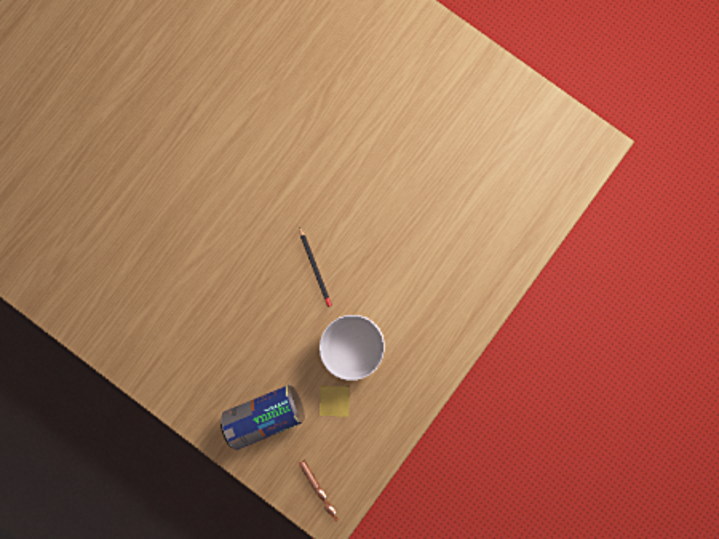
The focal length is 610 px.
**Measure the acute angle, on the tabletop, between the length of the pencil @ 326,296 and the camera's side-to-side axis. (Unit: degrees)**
69

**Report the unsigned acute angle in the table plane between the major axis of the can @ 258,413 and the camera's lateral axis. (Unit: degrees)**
22

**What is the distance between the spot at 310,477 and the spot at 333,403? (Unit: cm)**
12.4

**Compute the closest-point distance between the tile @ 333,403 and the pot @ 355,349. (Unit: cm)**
2.4

